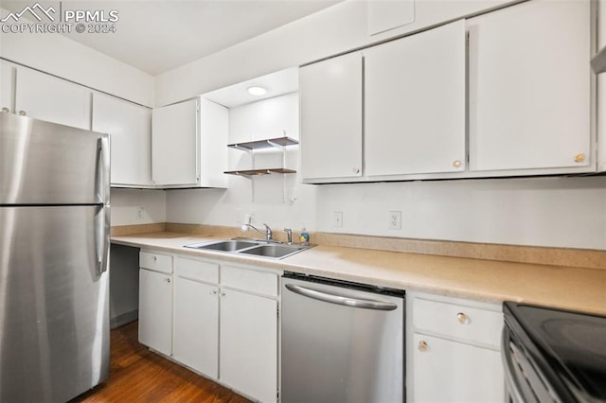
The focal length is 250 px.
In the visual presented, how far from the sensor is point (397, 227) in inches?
67.4

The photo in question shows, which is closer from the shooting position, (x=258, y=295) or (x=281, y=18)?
(x=258, y=295)

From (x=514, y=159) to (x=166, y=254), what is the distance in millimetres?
2212

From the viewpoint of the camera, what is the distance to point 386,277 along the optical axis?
1.13m

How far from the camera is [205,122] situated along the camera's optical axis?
2.29 m

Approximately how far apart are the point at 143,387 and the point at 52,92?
224 centimetres

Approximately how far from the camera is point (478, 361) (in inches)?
37.9

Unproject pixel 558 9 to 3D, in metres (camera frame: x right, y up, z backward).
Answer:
(1.12, 0.84, -1.11)

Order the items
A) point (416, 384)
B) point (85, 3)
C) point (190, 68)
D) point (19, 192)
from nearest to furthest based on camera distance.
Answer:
point (416, 384)
point (19, 192)
point (85, 3)
point (190, 68)

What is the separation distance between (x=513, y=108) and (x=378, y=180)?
699 mm

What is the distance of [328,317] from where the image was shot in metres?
1.24

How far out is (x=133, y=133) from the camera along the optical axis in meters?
2.44

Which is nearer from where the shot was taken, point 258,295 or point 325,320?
point 325,320

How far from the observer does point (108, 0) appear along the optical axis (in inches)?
65.6

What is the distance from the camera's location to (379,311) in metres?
1.12

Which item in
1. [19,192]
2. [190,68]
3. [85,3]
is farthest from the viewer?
[190,68]

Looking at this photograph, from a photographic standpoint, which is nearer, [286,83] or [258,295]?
[258,295]

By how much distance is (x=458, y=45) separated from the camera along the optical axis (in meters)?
1.28

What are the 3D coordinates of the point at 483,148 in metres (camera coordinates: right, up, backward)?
(0.89, 0.26, -1.25)

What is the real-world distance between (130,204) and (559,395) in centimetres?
315

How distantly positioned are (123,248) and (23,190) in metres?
1.48

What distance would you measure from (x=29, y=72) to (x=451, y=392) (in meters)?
3.15

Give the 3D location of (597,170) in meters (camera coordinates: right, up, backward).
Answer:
(1.23, 0.13, -1.06)
